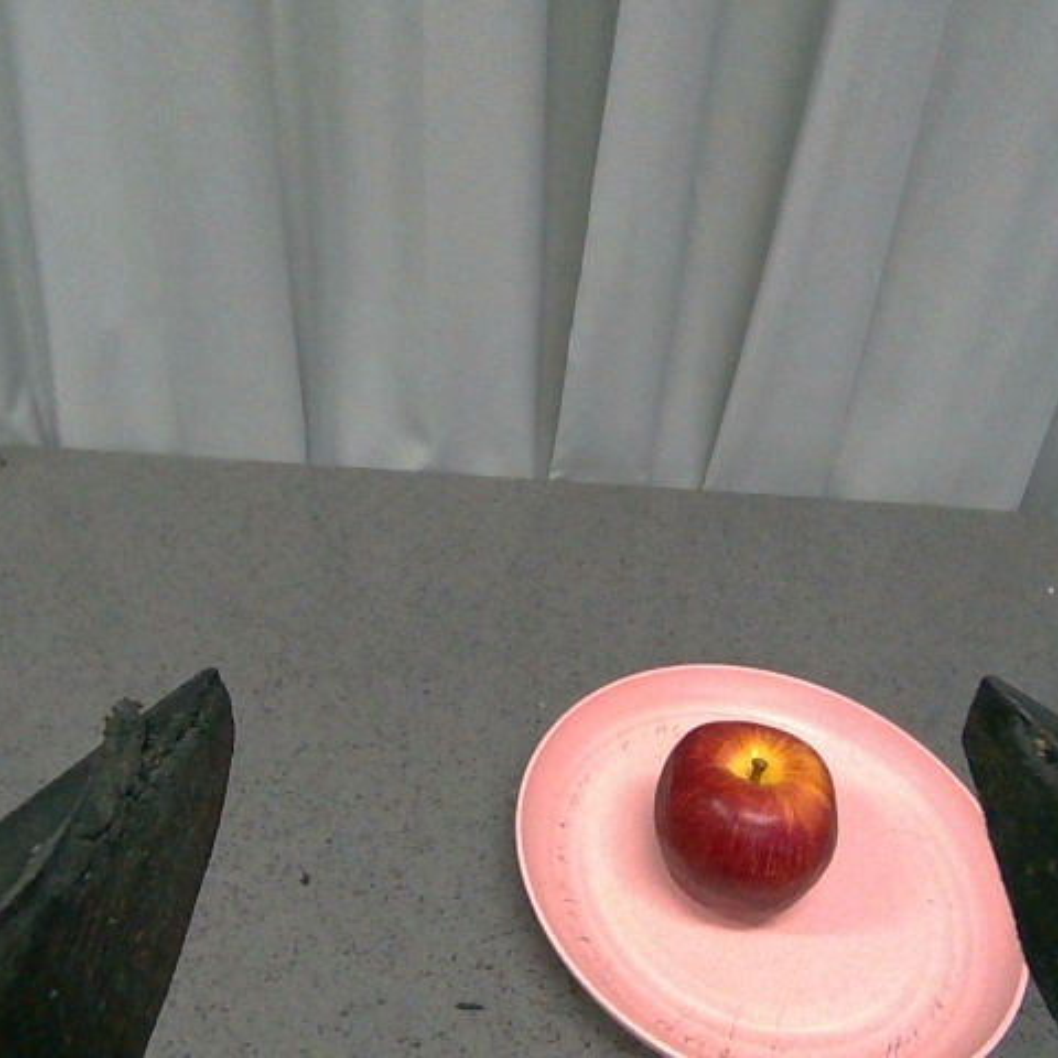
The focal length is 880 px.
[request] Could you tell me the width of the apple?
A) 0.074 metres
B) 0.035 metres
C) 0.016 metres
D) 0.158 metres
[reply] A)
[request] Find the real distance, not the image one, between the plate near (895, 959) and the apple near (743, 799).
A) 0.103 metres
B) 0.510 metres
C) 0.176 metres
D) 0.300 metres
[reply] A)
